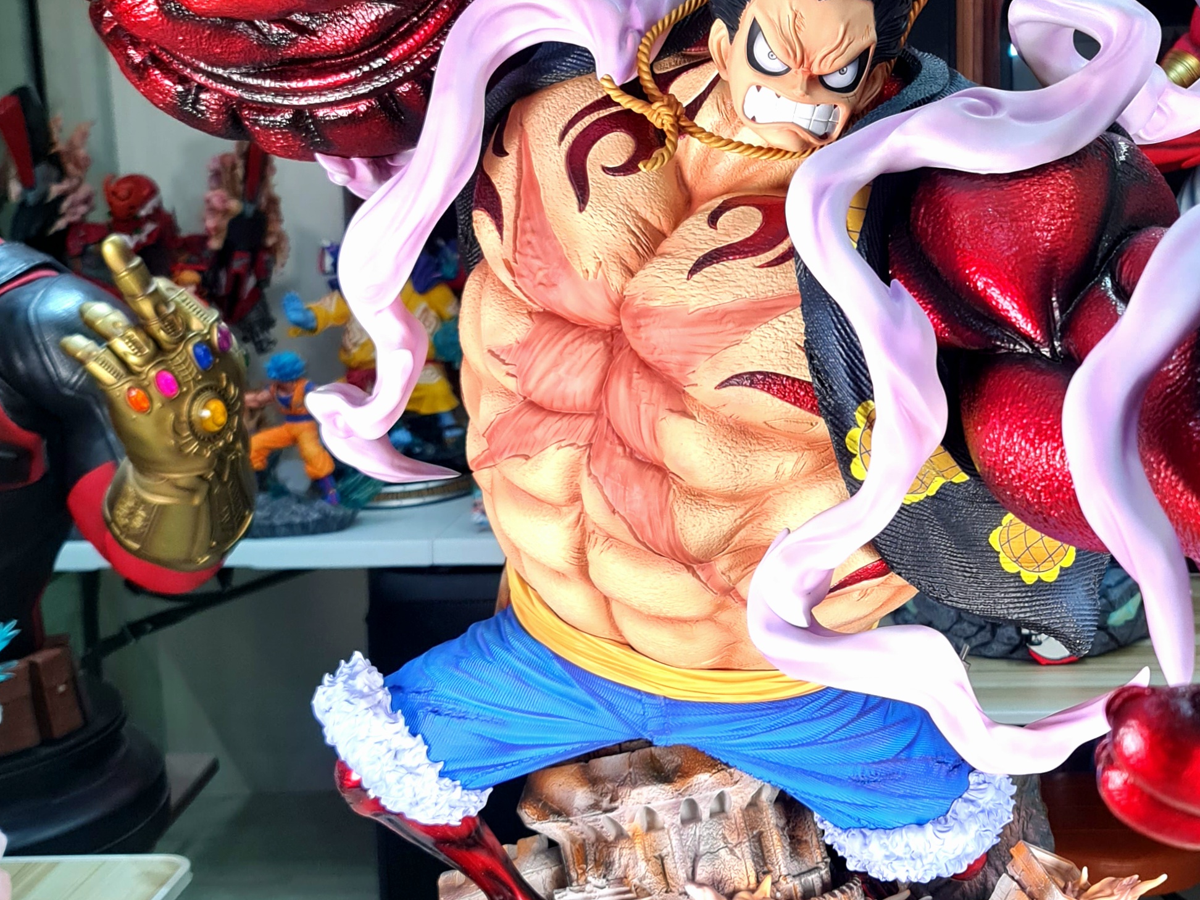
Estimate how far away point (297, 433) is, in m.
2.849
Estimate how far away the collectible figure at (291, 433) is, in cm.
291.6
